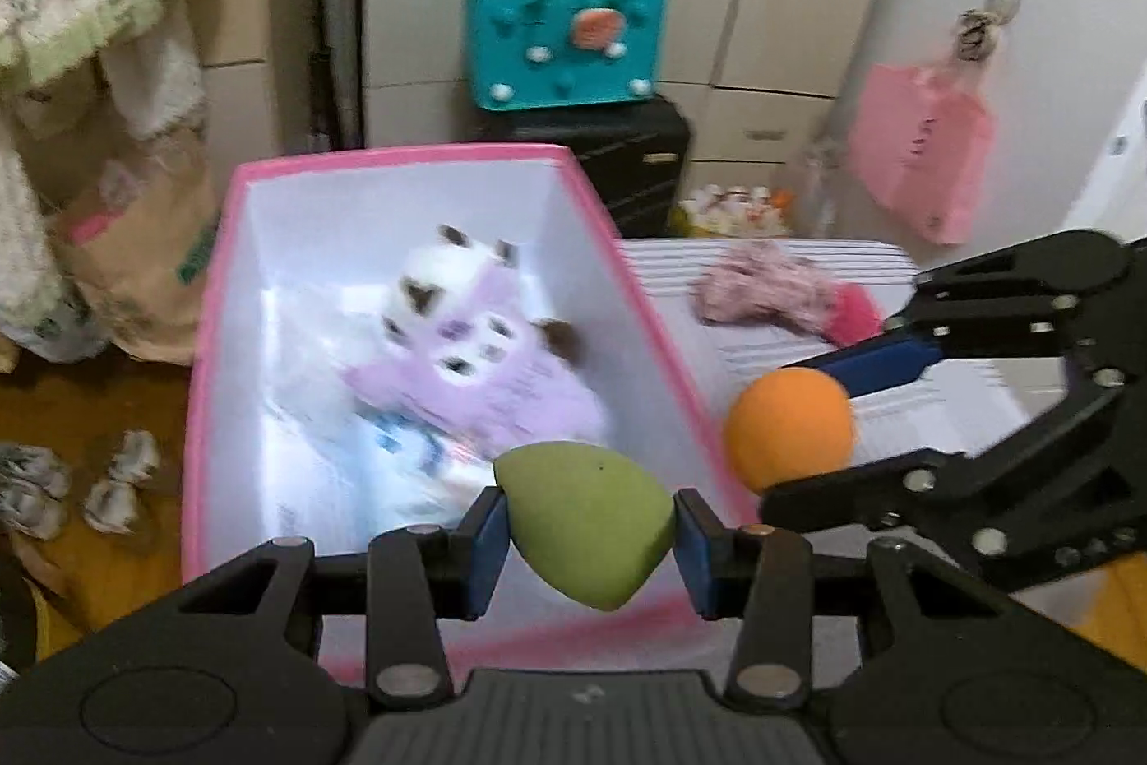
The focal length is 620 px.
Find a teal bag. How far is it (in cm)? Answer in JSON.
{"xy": [548, 35], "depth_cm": 79.1}
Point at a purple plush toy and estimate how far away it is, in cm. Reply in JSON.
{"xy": [461, 362], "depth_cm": 28.2}
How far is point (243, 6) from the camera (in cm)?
82.0
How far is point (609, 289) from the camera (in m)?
0.32
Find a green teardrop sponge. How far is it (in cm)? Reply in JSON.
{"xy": [589, 514], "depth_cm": 13.7}
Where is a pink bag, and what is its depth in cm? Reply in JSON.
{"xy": [922, 132], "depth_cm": 94.0}
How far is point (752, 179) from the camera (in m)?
1.36
